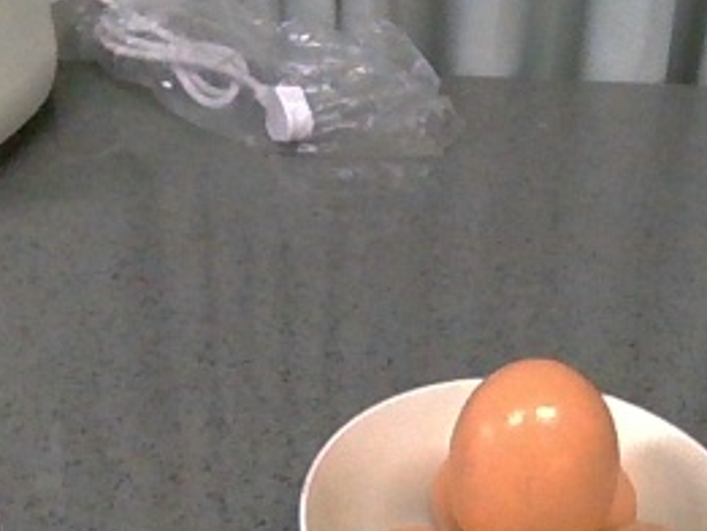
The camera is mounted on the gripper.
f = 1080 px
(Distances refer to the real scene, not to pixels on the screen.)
- Compute the norm of the vector from the point at [386, 136] to the point at [239, 429]. A rough figure will do.
- 27 cm.
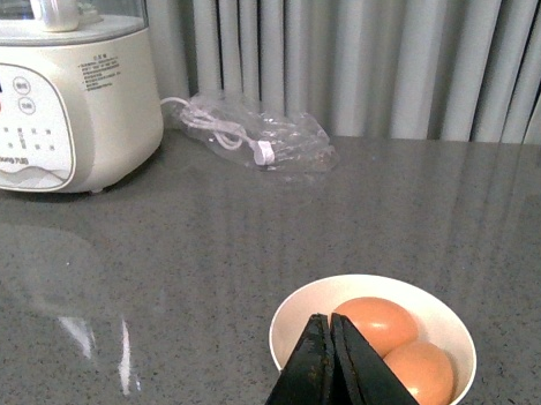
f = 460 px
- Compute the norm of the vector from the point at [468, 224] to the point at [360, 156]. A rough figure will do.
- 21 cm.
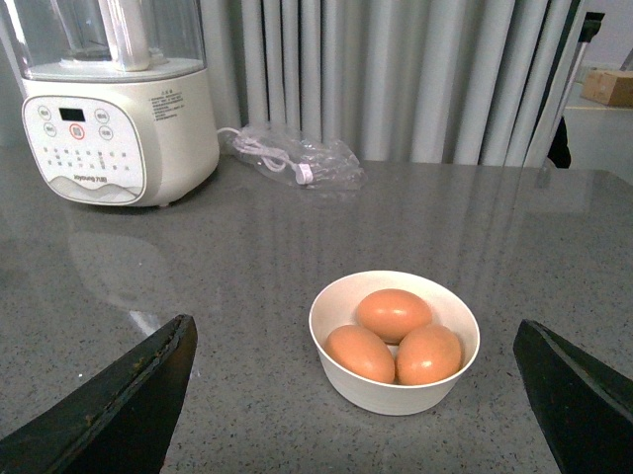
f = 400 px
- Compute the norm of the vector from the point at [523, 345] to the point at [316, 136]. A rough figure will do.
- 64 cm.
